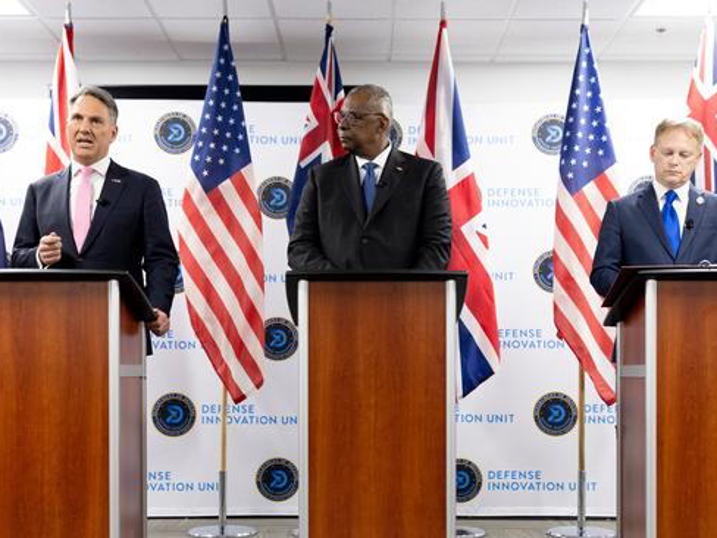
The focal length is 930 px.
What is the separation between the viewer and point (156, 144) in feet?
18.0

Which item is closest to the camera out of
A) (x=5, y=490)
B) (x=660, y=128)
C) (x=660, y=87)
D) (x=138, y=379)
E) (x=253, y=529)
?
(x=5, y=490)

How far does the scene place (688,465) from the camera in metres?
2.57

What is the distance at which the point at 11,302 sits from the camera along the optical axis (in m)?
2.59

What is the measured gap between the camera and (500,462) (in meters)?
5.38

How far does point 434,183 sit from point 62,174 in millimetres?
1382

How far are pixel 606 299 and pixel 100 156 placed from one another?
1896 mm

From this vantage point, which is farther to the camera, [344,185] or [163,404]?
[163,404]

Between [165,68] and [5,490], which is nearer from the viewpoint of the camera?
[5,490]

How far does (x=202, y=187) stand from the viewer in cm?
493

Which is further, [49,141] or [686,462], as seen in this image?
[49,141]

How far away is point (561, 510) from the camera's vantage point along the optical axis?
5.34 m

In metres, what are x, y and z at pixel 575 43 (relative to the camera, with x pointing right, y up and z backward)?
(1.42, 1.48, -6.07)

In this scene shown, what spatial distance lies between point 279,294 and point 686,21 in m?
3.00

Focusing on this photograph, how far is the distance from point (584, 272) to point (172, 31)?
2983mm

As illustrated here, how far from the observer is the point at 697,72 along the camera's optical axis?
16.4 feet

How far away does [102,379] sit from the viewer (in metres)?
2.62

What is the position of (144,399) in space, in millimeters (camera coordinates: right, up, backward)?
(-729, -444, -3177)

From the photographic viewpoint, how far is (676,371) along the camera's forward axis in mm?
2600

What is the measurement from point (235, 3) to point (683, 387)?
3771 mm

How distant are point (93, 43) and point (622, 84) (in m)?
3.59

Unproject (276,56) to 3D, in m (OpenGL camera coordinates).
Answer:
(-0.56, 1.46, -6.37)

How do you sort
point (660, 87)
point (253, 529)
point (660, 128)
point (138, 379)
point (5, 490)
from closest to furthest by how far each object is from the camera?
point (5, 490) < point (138, 379) < point (660, 128) < point (253, 529) < point (660, 87)
